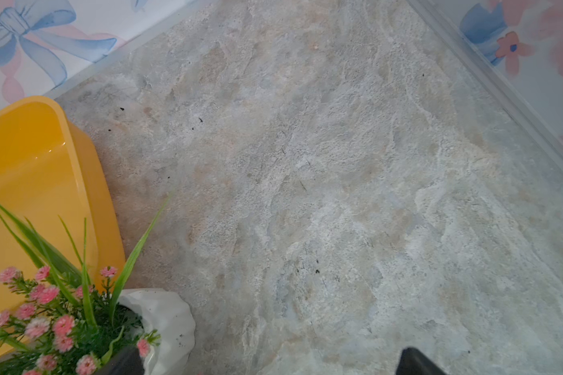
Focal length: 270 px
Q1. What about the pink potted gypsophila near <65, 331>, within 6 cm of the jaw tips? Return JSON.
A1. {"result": false}

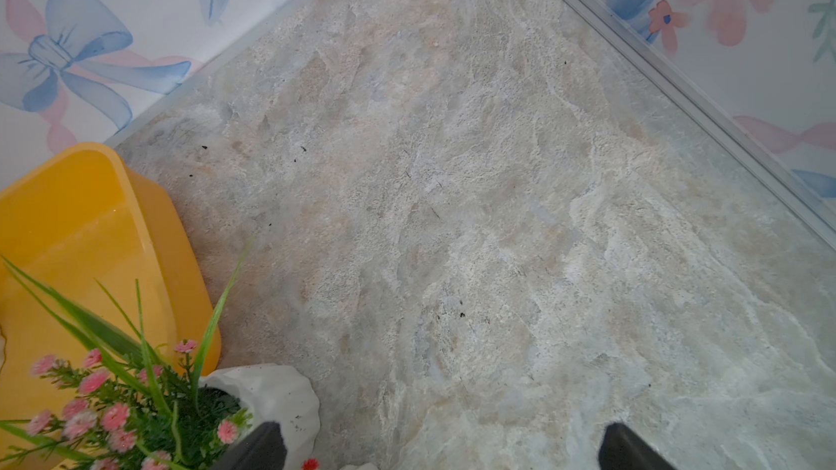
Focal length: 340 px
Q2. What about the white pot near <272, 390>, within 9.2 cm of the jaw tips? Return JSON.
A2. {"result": false}

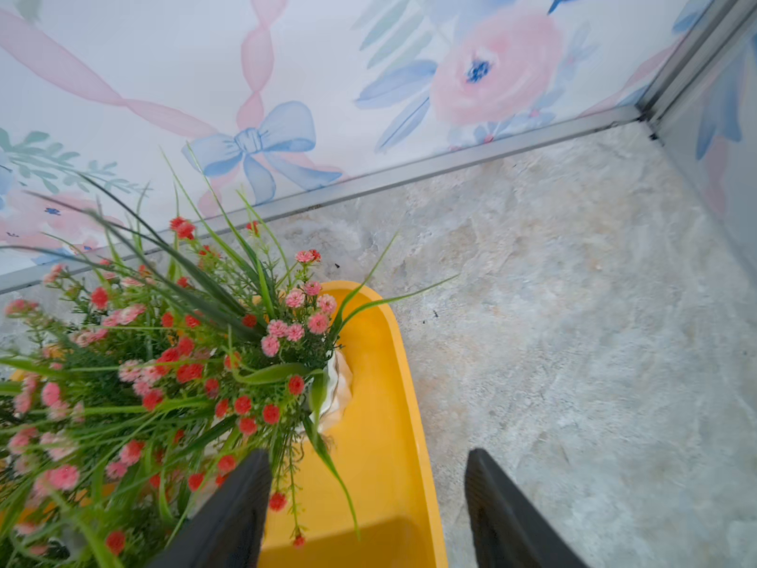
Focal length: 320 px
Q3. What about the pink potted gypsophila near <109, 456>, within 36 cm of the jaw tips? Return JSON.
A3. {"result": true}

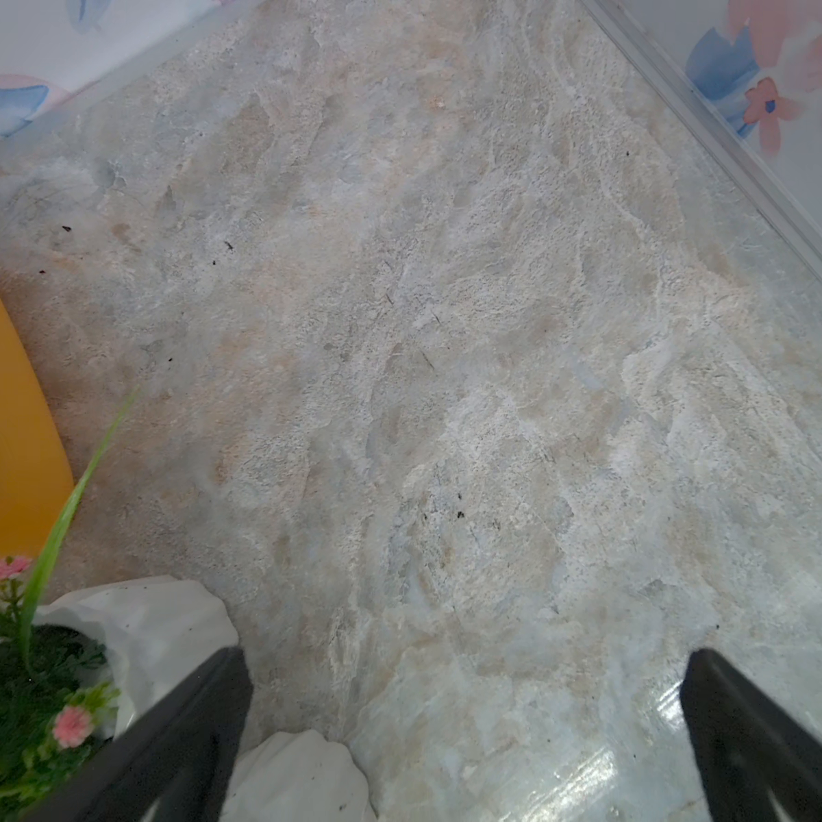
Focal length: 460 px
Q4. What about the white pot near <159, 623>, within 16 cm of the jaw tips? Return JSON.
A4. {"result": false}

